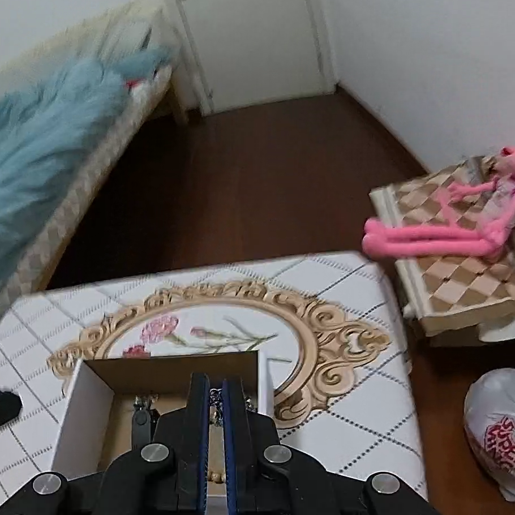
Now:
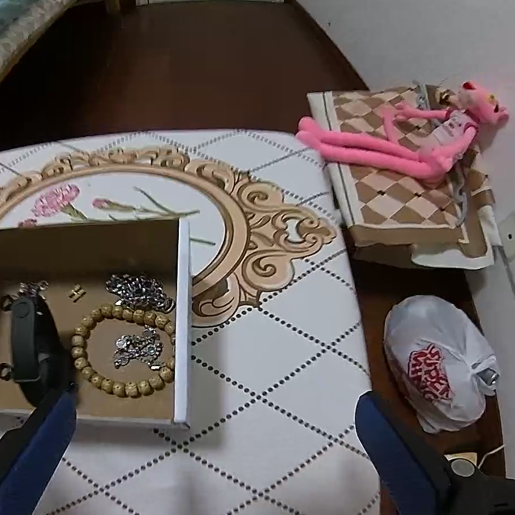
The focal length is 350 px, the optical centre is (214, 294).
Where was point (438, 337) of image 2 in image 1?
[511, 407]
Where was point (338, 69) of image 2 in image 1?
[395, 154]
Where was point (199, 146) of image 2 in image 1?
[274, 275]
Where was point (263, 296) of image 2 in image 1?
[331, 401]
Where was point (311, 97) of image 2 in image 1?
[373, 195]
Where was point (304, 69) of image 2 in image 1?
[363, 161]
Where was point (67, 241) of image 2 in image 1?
[174, 367]
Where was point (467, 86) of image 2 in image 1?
[505, 151]
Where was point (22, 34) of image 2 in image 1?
[103, 160]
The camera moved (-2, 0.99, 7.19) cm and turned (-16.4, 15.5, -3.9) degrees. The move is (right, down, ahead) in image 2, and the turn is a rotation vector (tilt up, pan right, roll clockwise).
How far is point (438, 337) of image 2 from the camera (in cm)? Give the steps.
Match in image 1: (511, 407)
Lens distortion: too large to triangulate
Depth by eye ≈ 56.4 cm
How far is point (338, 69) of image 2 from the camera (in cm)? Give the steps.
Match in image 1: (395, 154)
Lens distortion: too large to triangulate
Depth by eye ≈ 123.3 cm
